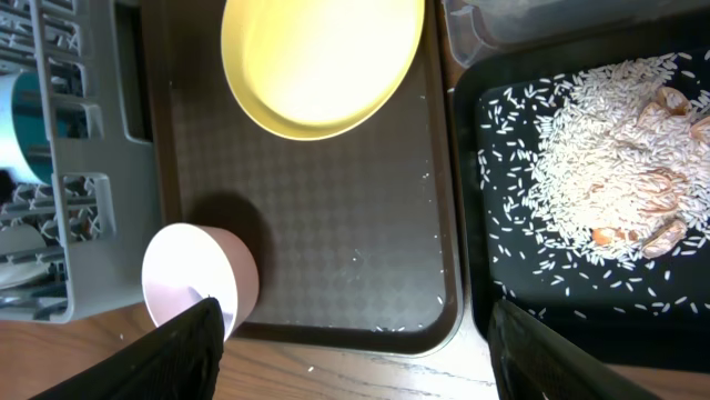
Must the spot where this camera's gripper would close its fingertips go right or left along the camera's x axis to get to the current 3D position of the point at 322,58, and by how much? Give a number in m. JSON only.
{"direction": "left", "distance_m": 0.025}

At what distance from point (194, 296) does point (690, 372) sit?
39.8 centimetres

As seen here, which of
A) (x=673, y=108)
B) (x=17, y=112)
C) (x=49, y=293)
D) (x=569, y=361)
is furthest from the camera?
(x=49, y=293)

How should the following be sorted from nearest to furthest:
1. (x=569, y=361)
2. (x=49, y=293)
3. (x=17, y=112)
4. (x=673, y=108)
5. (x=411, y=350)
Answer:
(x=569, y=361), (x=673, y=108), (x=411, y=350), (x=17, y=112), (x=49, y=293)

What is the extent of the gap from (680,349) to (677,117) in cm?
14.1

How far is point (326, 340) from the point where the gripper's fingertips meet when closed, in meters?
0.246

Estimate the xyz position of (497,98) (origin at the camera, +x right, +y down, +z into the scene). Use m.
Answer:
(0.104, -0.071, 0.255)

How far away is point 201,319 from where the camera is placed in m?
0.083

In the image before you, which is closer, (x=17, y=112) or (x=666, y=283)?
(x=666, y=283)

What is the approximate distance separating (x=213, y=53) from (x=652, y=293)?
0.407 metres

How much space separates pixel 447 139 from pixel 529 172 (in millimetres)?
61

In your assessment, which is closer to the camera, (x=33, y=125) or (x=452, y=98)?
(x=452, y=98)

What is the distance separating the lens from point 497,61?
0.789 ft

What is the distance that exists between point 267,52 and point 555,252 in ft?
0.934

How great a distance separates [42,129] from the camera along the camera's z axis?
1.129 ft

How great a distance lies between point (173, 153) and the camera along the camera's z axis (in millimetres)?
385

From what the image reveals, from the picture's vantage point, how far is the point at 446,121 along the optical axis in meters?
0.267

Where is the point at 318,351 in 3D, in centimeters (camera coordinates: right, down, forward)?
(-3.0, 14.1, 33.2)

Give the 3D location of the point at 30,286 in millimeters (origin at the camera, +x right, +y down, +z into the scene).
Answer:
(-408, 111, 453)

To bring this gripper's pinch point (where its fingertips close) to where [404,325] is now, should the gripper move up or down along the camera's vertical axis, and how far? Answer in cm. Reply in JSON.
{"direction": "down", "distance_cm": 6.8}

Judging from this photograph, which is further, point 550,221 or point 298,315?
point 298,315

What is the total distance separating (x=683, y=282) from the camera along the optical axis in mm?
219

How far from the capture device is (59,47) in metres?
0.328

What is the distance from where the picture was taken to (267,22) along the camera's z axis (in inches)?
12.68

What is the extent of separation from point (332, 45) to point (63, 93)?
25.2 centimetres

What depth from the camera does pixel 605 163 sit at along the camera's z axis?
229 mm

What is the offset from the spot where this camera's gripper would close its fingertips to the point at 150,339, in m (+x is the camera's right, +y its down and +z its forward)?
(-0.039, -0.007, -0.025)
